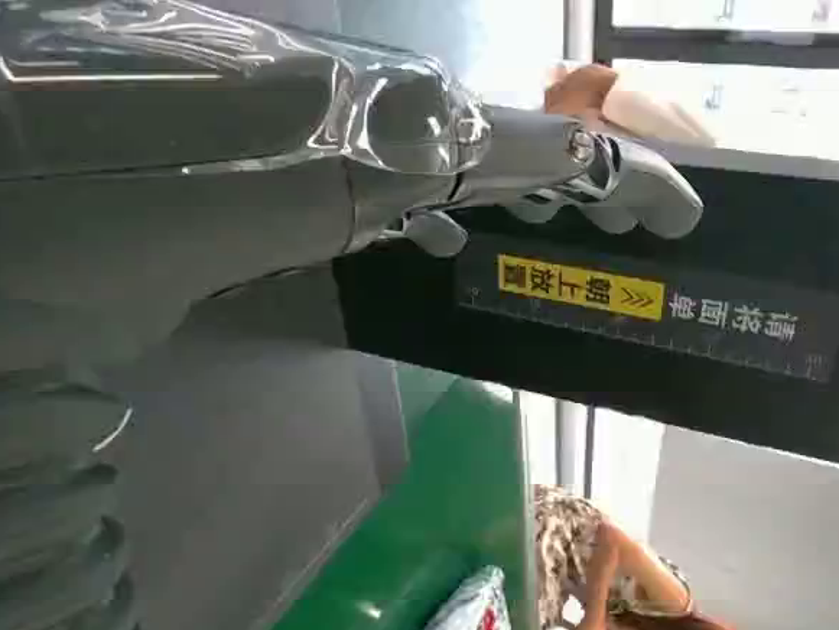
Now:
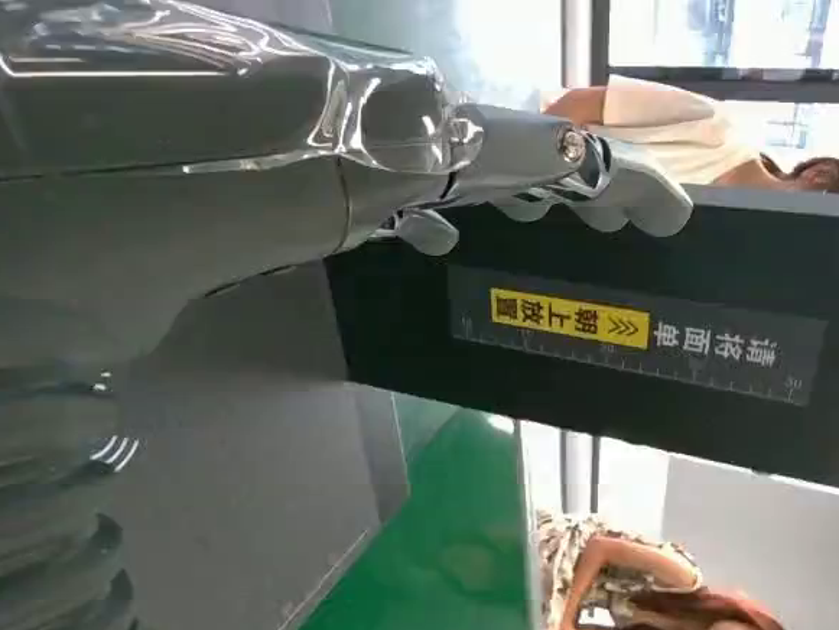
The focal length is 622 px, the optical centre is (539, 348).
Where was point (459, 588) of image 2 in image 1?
[457, 556]
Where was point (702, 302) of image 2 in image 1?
[719, 273]
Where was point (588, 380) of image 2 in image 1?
[598, 352]
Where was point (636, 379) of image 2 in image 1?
[649, 353]
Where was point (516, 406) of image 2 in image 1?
[524, 379]
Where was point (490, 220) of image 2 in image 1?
hidden
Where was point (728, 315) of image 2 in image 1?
[747, 287]
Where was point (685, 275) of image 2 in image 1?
[705, 244]
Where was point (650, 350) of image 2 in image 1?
[664, 322]
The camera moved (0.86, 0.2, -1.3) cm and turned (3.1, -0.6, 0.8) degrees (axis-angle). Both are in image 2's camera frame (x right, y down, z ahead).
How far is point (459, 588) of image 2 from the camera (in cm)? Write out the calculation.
Same point in image 1: (457, 556)
Lens distortion: small
With the camera's turn undone = (457, 556) rotated by (-3.1, 0.6, -0.8) degrees = (465, 595)
Shift in y = 595 - 588 = 7 px, too small to triangulate
Depth ≈ 72.9 cm
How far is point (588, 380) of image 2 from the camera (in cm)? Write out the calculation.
Same point in image 1: (598, 352)
Lens distortion: small
With the camera's turn undone = (598, 352) rotated by (-3.1, 0.6, -0.8) degrees = (605, 385)
Shift in x = 605 - 588 = 17 px
Pixels from centre = 605 - 539 = 66 px
Depth = (focal length × move right - pixels from centre × move ahead) / shift = (622 × 0.86 - 66 × (-1.3)) / 17 = (534.92 - (-85.8)) / 17 = 620.72 / 17 = 36.5 cm
